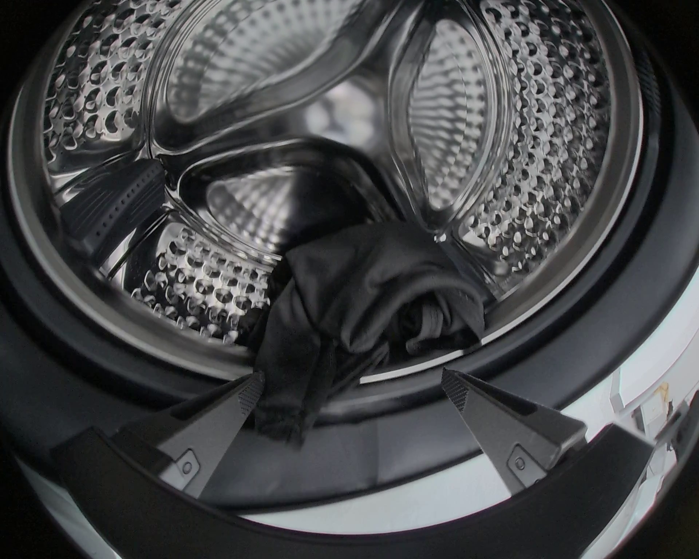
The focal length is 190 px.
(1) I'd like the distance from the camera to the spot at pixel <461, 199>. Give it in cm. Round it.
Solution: Around 27 cm.
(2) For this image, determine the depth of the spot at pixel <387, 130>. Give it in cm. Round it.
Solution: Around 17 cm.
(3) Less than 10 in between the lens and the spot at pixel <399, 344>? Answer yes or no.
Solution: Yes.
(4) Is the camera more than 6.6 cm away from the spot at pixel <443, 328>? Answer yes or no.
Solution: Yes.
